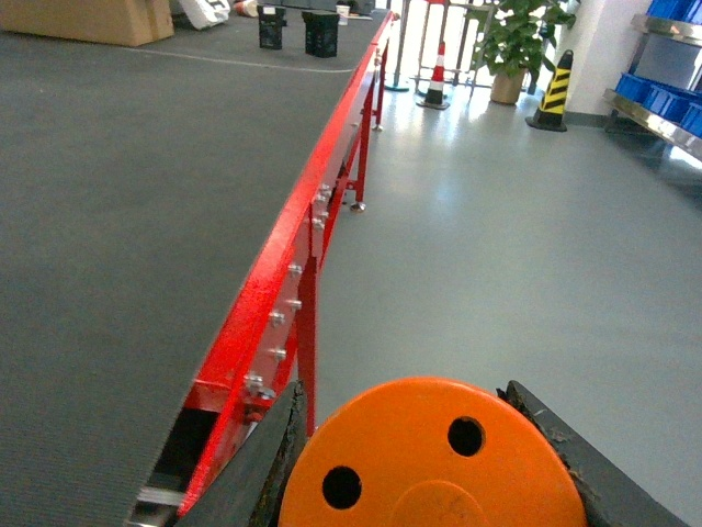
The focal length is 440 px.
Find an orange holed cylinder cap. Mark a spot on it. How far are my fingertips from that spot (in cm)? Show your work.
Where the fingertips would meet: pixel (395, 372), depth: about 10.1 cm
Orange holed cylinder cap: pixel (420, 452), depth: about 6.7 cm
Forward = object depth - fingertip depth = 6.7 - 10.1 = -3.4 cm
Right of the fingertips: about 0.1 cm
Down from the fingertips: about 0.5 cm
Total distance = sqrt(forward^2 + right^2 + down^2) = sqrt((-3.4)^2 + 0.1^2 + 0.5^2) = 3.4 cm
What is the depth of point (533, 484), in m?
0.07
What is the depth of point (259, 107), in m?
1.02
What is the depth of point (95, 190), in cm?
63.1
